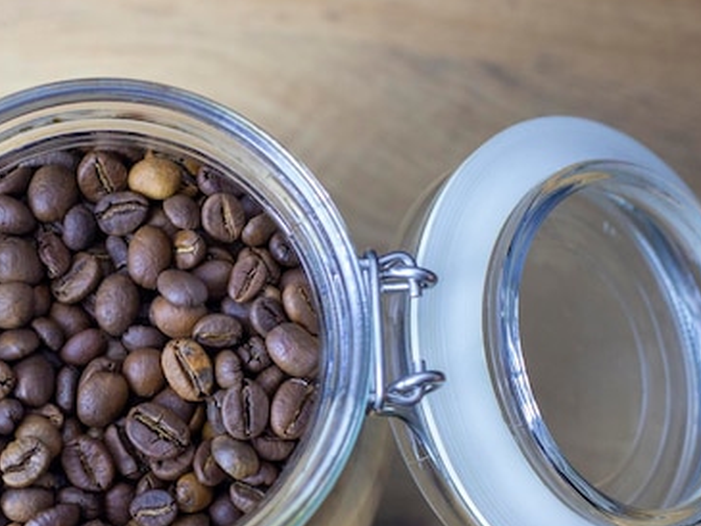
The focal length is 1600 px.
How much length does the metal hinge @ x=390, y=358 have? In mm, please. Number only.
=> 30
Estimate the distance from the camera to the metal hinge @ x=390, y=358. In mm, please. Number only.
=> 319
